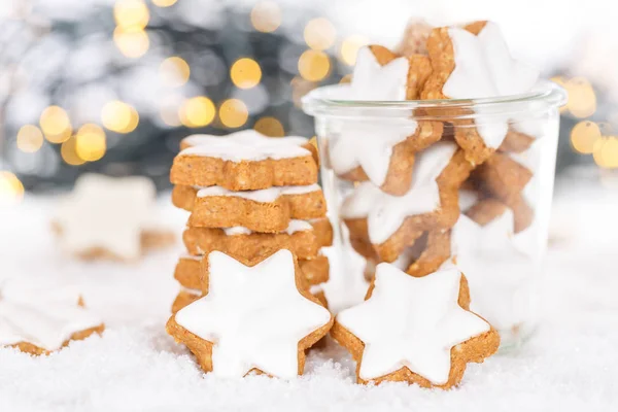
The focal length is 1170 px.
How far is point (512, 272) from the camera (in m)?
0.436
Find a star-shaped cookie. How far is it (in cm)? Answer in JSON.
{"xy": [414, 329], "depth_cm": 39.4}
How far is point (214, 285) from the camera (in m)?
0.400
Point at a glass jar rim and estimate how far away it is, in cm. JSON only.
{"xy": [433, 107], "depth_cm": 40.5}
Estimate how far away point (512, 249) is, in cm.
43.3
